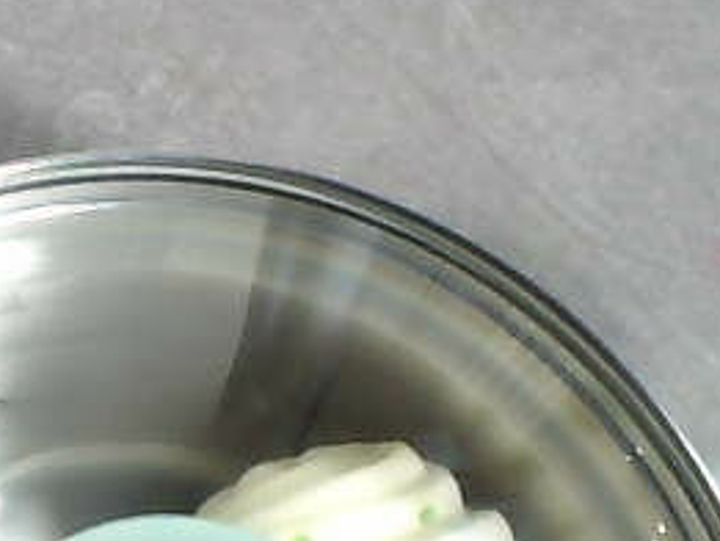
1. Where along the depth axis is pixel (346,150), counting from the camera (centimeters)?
34
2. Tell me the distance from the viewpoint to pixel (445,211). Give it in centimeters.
34
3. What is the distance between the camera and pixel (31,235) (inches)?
7
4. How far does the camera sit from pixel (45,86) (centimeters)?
33
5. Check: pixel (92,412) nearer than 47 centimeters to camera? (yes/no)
Yes.
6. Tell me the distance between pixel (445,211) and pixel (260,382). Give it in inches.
6
